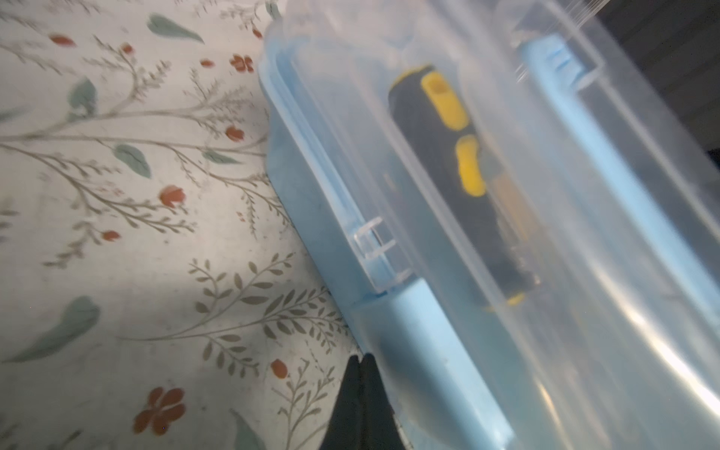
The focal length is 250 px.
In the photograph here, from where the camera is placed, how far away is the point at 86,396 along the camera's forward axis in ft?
0.324

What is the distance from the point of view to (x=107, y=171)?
0.128m

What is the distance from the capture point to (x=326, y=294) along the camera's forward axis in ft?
0.494

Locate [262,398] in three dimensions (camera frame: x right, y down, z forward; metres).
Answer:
(-0.047, 0.078, 0.121)

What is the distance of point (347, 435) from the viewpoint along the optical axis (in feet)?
0.199

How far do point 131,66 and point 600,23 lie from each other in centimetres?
78.2

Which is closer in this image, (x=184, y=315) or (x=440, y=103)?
(x=440, y=103)

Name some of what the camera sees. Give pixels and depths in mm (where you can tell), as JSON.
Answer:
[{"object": "black-and-yellow handle", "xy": [456, 163]}, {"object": "tool kit", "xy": [421, 323], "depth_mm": 73}]

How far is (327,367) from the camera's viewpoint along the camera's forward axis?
13.7 cm

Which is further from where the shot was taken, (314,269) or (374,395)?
(314,269)

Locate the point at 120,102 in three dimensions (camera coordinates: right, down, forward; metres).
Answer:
(-0.135, -0.064, 0.142)

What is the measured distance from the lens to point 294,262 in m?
0.150

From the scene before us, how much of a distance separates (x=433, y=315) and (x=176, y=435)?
11.8 cm

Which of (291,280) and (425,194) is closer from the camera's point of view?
(425,194)

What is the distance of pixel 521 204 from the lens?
0.232ft

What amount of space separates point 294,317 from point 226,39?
195mm

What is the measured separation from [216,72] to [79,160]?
9.4cm

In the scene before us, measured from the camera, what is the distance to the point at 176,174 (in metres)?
0.141
